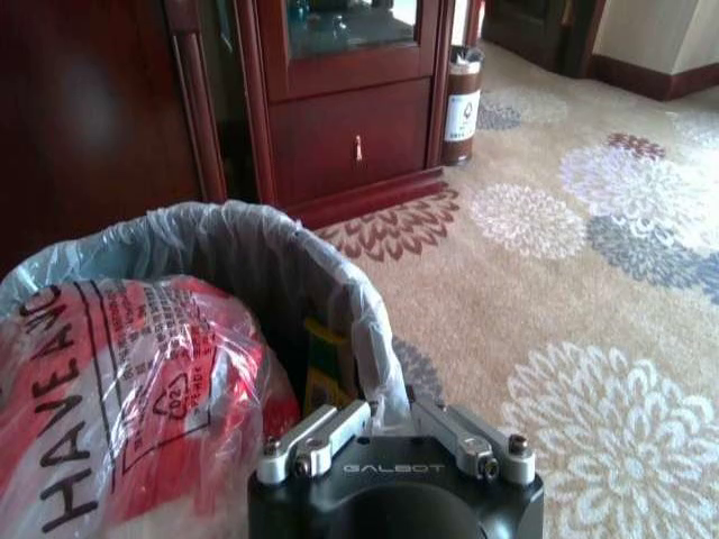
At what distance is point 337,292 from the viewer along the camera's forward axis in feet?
0.659

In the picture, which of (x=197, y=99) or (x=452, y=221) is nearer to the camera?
(x=197, y=99)

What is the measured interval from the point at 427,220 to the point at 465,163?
1.177ft

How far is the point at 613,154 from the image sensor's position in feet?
4.585

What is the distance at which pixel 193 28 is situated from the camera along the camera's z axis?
635mm

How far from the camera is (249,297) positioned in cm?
24.8

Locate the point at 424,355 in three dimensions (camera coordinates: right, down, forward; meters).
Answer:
(0.125, 0.122, 0.758)

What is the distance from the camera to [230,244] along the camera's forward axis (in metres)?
0.237

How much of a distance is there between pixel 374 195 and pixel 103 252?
0.919m

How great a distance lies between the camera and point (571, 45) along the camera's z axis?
2029mm

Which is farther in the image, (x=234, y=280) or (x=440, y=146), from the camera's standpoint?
(x=440, y=146)

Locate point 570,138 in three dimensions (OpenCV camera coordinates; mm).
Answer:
(846, -426, 1493)

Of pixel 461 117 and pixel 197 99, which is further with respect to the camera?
pixel 461 117

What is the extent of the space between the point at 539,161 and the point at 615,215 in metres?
0.322

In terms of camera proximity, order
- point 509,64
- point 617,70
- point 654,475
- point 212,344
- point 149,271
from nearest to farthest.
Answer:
point 212,344
point 149,271
point 654,475
point 617,70
point 509,64

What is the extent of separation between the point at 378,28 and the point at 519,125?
900 millimetres

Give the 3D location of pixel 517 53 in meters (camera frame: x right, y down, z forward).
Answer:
(0.982, -1.075, 2.327)

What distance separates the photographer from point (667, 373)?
73.1 cm

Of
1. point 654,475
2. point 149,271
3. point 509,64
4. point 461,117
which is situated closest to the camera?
point 149,271

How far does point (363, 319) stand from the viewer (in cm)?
18.3

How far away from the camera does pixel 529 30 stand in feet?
7.238

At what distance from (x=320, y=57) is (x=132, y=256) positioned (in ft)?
2.492

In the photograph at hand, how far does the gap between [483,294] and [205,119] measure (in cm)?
67.3
